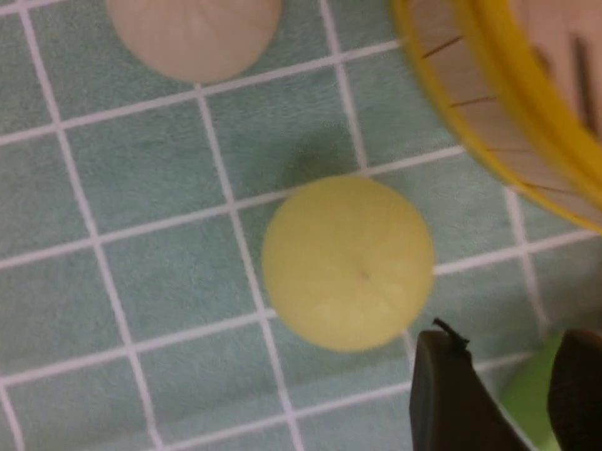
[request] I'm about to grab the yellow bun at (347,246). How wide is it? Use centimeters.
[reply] 5.5
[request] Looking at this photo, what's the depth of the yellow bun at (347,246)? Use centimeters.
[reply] 17.2
